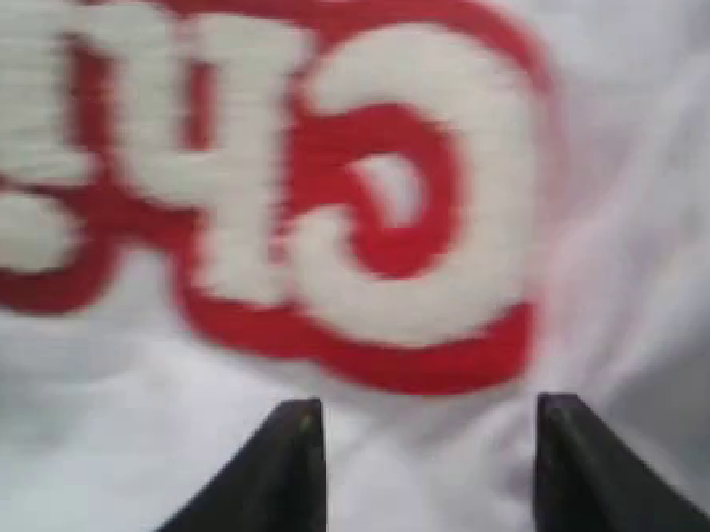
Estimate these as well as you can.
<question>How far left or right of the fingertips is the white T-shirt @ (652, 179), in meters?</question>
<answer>0.049 m to the right</answer>
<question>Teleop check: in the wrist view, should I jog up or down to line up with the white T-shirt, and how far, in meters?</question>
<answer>0.024 m up</answer>
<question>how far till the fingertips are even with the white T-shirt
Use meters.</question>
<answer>0.067 m</answer>
